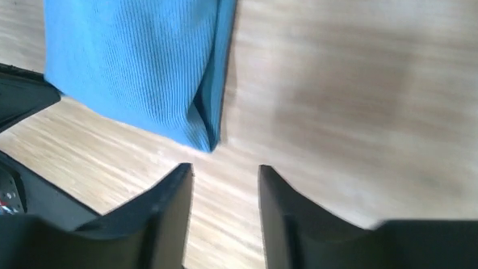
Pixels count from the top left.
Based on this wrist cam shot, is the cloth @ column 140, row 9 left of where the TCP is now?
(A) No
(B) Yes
(B)
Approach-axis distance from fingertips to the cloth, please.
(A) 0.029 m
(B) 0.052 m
(B)
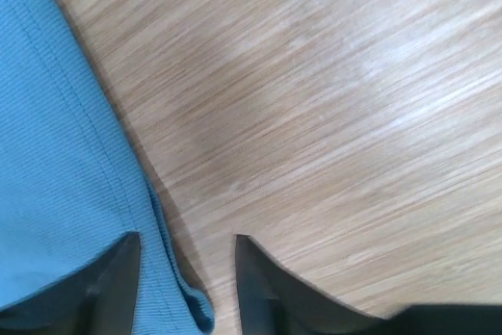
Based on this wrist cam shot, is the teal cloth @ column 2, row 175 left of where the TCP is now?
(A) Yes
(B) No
(A)
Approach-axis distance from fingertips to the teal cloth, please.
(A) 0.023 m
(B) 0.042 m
(B)
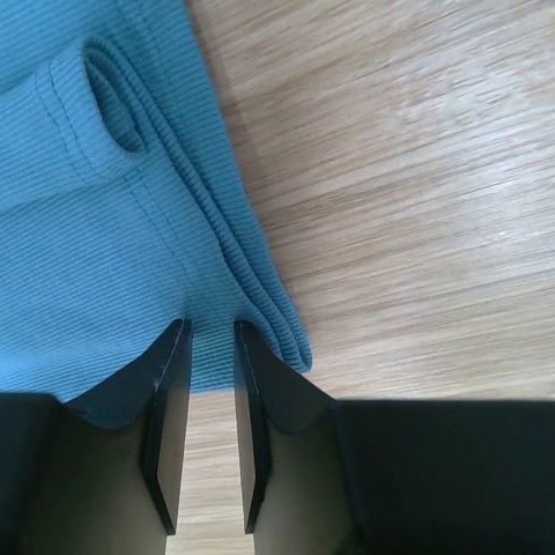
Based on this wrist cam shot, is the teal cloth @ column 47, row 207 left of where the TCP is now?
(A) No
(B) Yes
(B)
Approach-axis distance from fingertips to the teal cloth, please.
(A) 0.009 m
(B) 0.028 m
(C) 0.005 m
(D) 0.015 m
(B)
